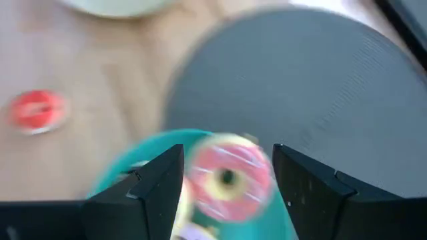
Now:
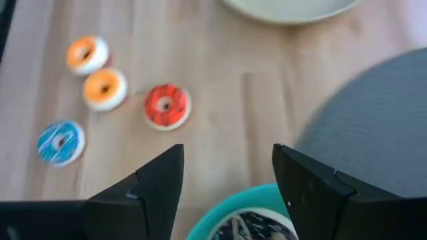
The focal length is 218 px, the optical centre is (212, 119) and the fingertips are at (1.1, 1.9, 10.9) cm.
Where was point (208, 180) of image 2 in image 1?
[98, 161]
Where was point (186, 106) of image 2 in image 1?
[64, 104]
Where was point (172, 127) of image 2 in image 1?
[52, 126]
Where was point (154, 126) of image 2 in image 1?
[29, 131]
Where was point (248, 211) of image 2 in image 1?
[133, 165]
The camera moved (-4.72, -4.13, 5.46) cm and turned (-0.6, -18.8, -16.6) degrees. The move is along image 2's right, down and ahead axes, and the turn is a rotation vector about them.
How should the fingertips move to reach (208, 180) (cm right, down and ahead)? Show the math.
Match in image 1: (98, 161)
Lens distortion: small
Corrected for the turn = (98, 161) rotated by (0.6, 18.8, 16.6) degrees = (172, 133)
Disparity in y = 133 - 180 = -47 px
Pixels from centre = 133 - 119 = 14 px
Depth = (focal length * move down - pixels from centre * move ahead) / disparity = (218 * (-4.13) - 14 * 5.46) / (-47) = (-900.34 - 76.44) / (-47) = -976.78 / (-47) = 20.8 cm
Right of the camera = (x - centre x) * depth / focal length = (208 - 212) * 20.8 / 218 = -0.4 cm
Down from the camera = (y - centre y) * depth / focal length = (180 - 119) * 20.8 / 218 = 5.8 cm
Offset = (right, down, depth) - fingertips = (-0.4, 5.8, 20.8) - (1.1, 1.9, 10.9) = (-1.5, 3.9, 9.9) cm
Between the fingers? no
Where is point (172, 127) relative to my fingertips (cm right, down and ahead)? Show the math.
Match in image 1: (52, 126)
Lens distortion: small
Corrected for the turn = (52, 126) rotated by (0.6, 18.8, 16.6) degrees = (147, 93)
Disparity in y = 93 - 127 = -34 px
Pixels from centre = 93 - 119 = -26 px
Depth = (focal length * move down - pixels from centre * move ahead) / disparity = (218 * (-4.13) - (-26) * 5.46) / (-34) = (-900.34 - (-141.96)) / (-34) = -758.38 / (-34) = 22.3 cm
Right of the camera = (x - centre x) * depth / focal length = (172 - 212) * 22.3 / 218 = -4.1 cm
Down from the camera = (y - centre y) * depth / focal length = (127 - 119) * 22.3 / 218 = 0.8 cm
Offset = (right, down, depth) - fingertips = (-4.1, 0.8, 22.3) - (1.1, 1.9, 10.9) = (-5.2, -1.1, 11.4) cm
Between the fingers? no
